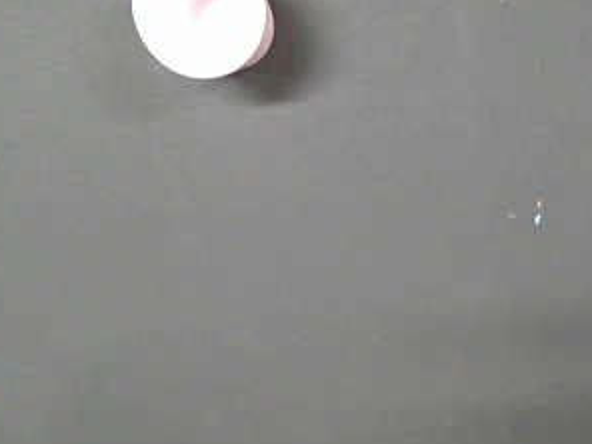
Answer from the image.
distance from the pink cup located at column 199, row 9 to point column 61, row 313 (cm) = 24.3
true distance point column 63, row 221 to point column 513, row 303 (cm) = 32.5
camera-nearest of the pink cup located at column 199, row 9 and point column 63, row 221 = pink cup located at column 199, row 9
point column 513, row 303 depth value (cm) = 54.0
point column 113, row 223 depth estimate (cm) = 58.0
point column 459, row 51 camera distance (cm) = 52.7
